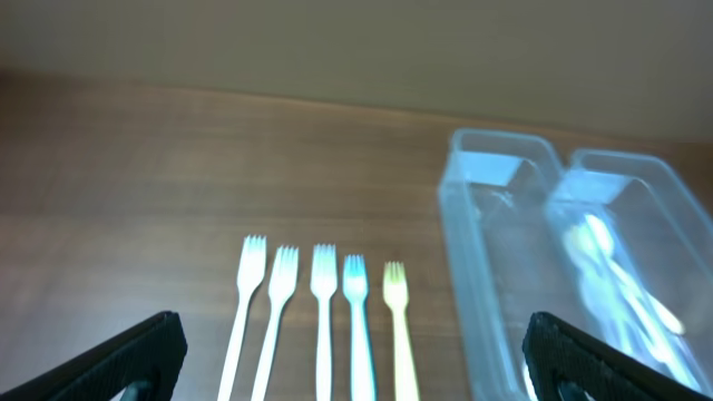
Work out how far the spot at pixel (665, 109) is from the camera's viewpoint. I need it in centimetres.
Approx. 61.7 cm
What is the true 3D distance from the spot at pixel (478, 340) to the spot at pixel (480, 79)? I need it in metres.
Approx. 0.402 m
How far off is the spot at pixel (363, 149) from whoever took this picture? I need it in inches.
Approx. 21.9 in
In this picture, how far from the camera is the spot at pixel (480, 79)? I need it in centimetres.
Approx. 58.1 cm
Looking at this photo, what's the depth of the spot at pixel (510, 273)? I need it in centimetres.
Approx. 44.8 cm
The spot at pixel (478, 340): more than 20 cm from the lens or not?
Yes
